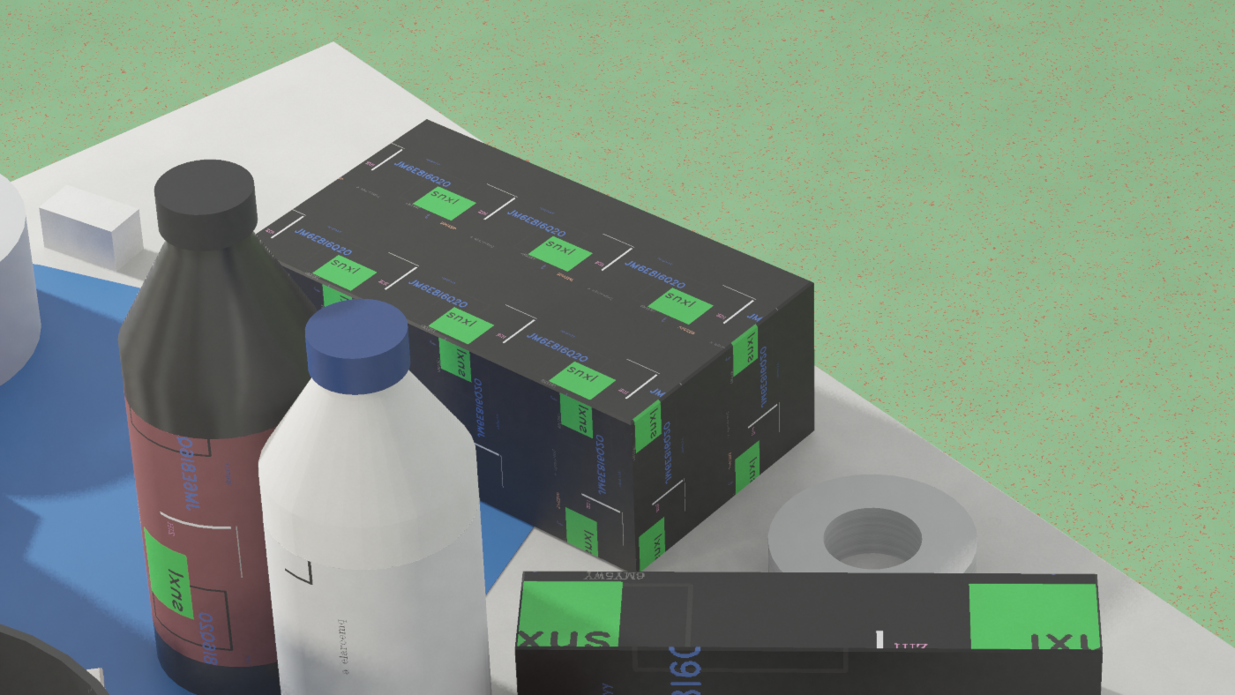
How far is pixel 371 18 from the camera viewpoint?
3387mm

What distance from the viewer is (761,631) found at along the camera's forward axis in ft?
4.20

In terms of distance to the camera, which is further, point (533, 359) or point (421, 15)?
point (421, 15)

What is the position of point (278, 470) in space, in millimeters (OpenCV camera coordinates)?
(-100, 36, 1236)

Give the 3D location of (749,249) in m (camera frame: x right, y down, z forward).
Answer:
(0.098, -0.073, 3.105)

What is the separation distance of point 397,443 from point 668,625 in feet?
0.38

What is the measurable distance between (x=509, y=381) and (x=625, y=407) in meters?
0.04

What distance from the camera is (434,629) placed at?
1.25 meters

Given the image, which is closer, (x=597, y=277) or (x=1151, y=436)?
(x=597, y=277)

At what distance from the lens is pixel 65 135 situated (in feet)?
10.70

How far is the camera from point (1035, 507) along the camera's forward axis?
2.85 meters

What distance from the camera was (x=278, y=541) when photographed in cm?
124.4

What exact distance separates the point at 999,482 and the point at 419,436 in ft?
5.49

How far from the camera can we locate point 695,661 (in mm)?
1279

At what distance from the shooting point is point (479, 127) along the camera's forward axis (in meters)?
3.25

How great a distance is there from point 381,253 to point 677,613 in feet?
0.65

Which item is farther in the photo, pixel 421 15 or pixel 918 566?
pixel 421 15
